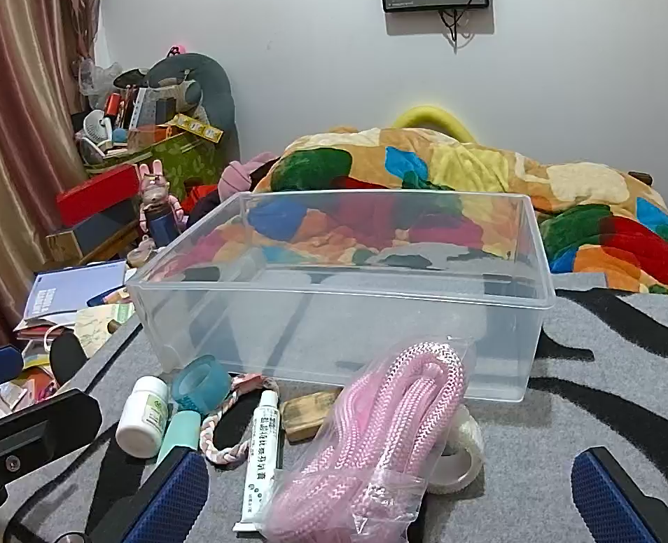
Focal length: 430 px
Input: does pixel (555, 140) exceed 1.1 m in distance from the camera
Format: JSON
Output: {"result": true}
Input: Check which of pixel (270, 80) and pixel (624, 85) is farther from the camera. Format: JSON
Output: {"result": "pixel (270, 80)"}
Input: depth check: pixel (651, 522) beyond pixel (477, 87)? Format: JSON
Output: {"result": false}
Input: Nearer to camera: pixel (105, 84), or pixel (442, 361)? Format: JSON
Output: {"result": "pixel (442, 361)"}
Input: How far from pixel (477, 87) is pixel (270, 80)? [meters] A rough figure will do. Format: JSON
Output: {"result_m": 0.9}
